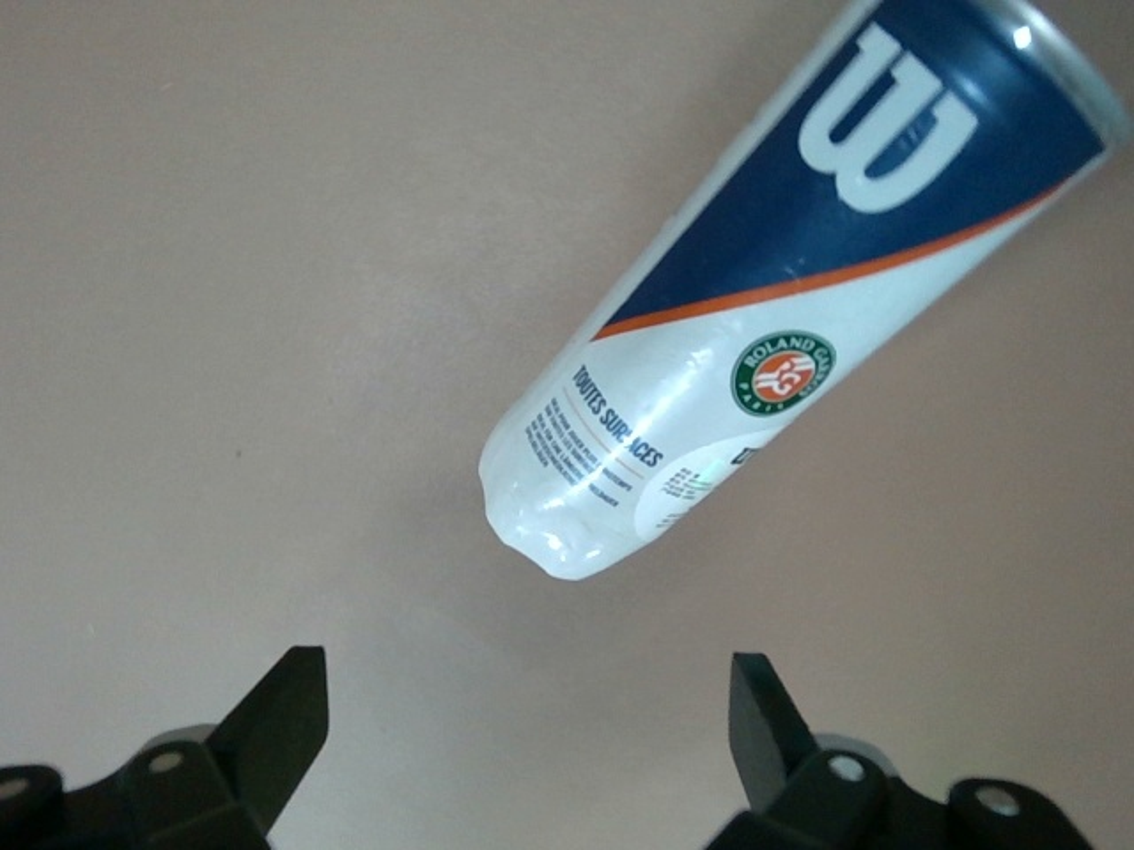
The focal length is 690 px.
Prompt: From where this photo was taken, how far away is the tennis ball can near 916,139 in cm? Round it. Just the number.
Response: 16

